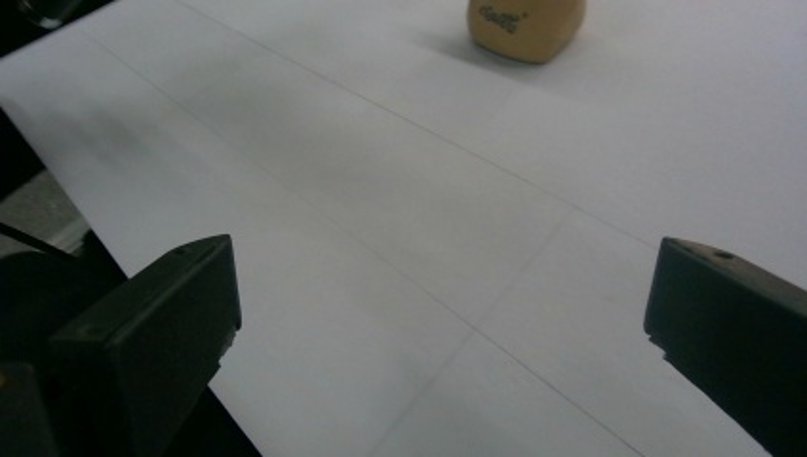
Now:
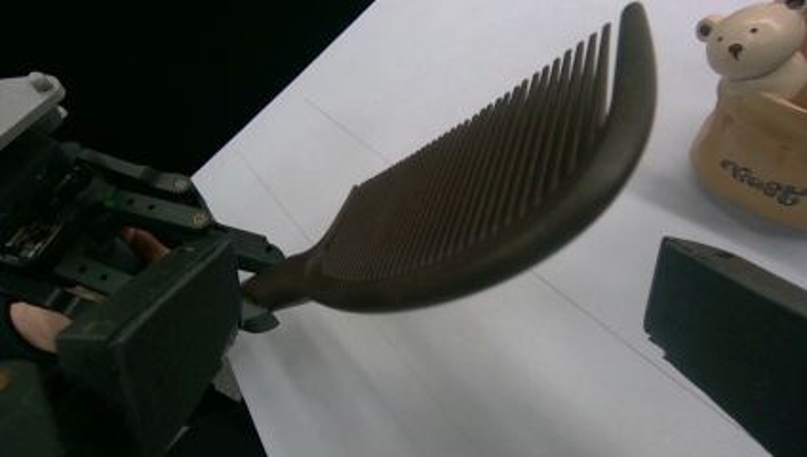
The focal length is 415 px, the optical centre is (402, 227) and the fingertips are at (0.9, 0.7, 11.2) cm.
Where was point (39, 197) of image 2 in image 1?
out of view
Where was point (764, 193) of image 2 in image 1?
[501, 26]
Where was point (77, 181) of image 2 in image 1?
out of view
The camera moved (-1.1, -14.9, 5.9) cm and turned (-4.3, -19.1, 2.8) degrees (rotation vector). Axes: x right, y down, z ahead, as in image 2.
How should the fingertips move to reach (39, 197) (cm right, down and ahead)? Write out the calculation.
In image 1: out of view, so can't triangulate
Estimated depth ≈ 17.3 cm
Right of the camera ≈ -15.3 cm
Down from the camera ≈ -1.3 cm
Offset = (right, down, depth) - fingertips = (-15.3, -1.3, 17.3) - (0.9, 0.7, 11.2) = (-16.2, -2.0, 6.1) cm
Between the fingers? no
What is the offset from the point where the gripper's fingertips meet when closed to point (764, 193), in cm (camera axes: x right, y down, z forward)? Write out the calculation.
In image 1: (501, 26)
Lens distortion: small
Corrected for the turn = (501, 26) rotated by (4.3, 19.1, -2.8) degrees = (662, -59)
Parallax in y = -59 - 193 = -252 px
Pixels from centre = -59 - 227 = -286 px
Depth = (focal length × move down - pixels from centre × move ahead) / parallax = (415 × (-14.9) - (-286) × 5.9) / (-252) = (-6183.5 - (-1687.4)) / (-252) = -4496.1 / (-252) = 17.8 cm
Right of the camera ≈ 15.7 cm
Down from the camera ≈ -1.5 cm
Offset = (right, down, depth) - fingertips = (15.7, -1.5, 17.8) - (0.9, 0.7, 11.2) = (14.8, -2.2, 6.6) cm
Between the fingers? no
